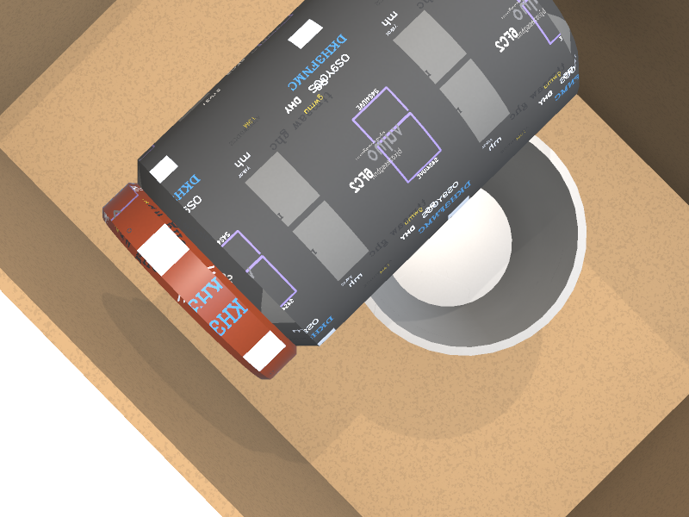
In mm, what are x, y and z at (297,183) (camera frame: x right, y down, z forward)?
(-13, -21, 321)

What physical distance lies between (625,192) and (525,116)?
6.21 inches

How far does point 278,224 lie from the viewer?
1.053 ft

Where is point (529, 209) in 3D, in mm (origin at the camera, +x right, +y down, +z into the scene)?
(73, -19, 451)

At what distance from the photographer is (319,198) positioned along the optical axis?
322 mm

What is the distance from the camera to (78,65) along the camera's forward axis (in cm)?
49.1

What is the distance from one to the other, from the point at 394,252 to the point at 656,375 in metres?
0.19

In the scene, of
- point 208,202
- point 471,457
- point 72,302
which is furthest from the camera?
point 471,457

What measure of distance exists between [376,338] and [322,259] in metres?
0.16

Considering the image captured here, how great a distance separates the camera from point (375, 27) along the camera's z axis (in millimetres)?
327

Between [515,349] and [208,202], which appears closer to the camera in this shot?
[208,202]

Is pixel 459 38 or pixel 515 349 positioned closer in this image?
pixel 459 38

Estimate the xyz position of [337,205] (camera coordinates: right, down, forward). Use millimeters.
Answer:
(-2, -15, 324)

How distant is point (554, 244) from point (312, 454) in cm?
14.0

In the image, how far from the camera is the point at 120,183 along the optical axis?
490 mm

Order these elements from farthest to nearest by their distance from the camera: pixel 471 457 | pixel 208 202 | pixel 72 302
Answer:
pixel 471 457 > pixel 72 302 > pixel 208 202

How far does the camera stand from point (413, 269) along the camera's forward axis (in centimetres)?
48.3

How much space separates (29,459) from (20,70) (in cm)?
16.5

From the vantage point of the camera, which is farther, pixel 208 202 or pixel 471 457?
pixel 471 457

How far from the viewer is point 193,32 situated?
491mm

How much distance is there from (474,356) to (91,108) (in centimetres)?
19.5

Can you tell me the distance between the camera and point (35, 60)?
1.556 feet

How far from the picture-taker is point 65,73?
49.1cm
